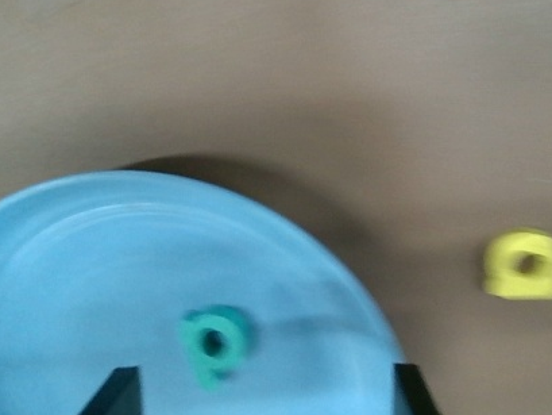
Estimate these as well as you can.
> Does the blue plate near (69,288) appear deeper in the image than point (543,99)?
yes
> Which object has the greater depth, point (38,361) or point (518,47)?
Probably point (38,361).
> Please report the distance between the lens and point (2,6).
About 189 mm.
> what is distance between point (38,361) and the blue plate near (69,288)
It comes to 38 mm.
